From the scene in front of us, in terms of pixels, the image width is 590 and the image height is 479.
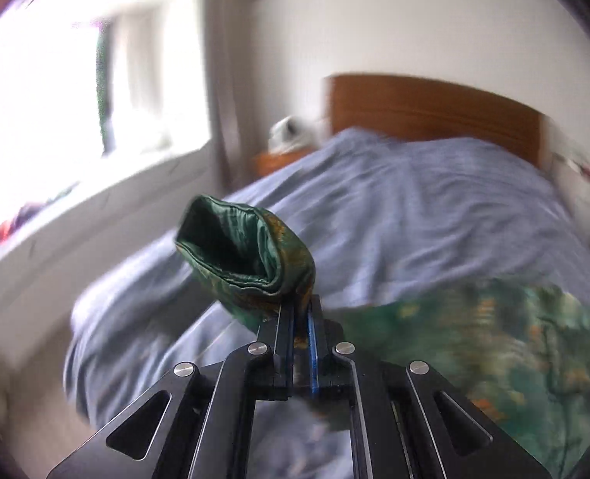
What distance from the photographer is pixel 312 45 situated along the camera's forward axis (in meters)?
1.847

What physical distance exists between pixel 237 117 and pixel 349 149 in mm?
1701

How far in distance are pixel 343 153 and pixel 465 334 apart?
3.745ft

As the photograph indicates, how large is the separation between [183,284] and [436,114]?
1.997 meters

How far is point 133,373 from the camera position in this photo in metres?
0.254

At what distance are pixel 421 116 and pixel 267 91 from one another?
68.59 inches

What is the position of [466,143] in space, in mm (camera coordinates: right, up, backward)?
(1069, 606, -1131)

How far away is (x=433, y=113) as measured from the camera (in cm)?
146.9

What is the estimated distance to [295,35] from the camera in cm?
184.6

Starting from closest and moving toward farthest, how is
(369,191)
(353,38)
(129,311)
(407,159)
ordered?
(129,311)
(369,191)
(407,159)
(353,38)

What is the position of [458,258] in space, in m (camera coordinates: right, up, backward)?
(0.370, -0.042, -0.451)

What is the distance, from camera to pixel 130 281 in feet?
1.335

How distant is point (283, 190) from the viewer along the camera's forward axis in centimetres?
81.1

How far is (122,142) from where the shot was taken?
6.365 ft

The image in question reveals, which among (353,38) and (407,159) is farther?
(353,38)

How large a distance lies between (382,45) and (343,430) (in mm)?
2478

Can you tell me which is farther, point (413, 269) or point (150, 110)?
point (150, 110)

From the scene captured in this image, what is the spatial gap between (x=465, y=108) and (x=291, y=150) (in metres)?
1.535

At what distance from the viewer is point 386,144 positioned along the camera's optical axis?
1.326m

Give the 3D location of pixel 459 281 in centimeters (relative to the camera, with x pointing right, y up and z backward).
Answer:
(31.8, -8.1, -38.2)

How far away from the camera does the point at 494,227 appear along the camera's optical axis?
0.571 metres

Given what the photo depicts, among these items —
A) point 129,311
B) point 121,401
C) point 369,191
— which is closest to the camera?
point 121,401

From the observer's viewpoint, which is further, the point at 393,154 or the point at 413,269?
the point at 393,154
